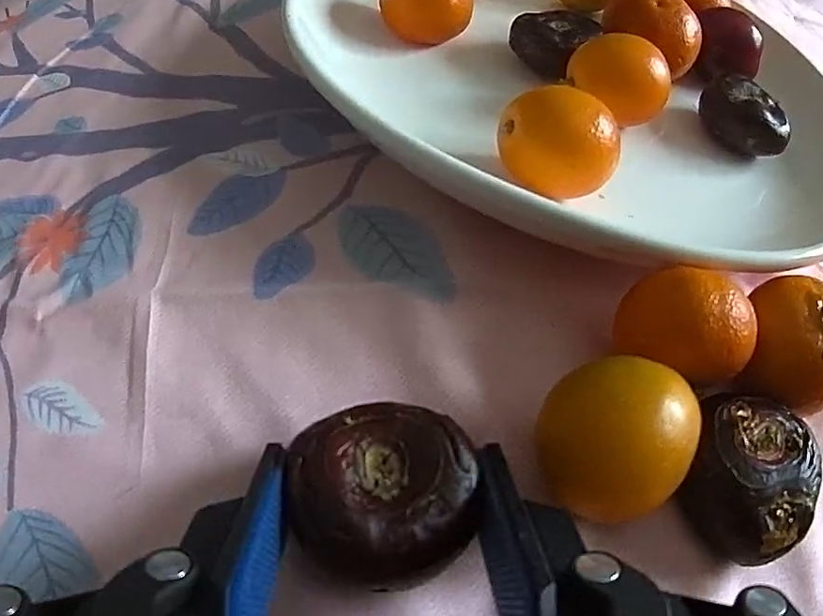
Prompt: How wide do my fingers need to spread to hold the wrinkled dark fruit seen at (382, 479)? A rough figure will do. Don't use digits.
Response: Four centimetres

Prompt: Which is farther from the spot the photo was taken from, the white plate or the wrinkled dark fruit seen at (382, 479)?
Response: The white plate

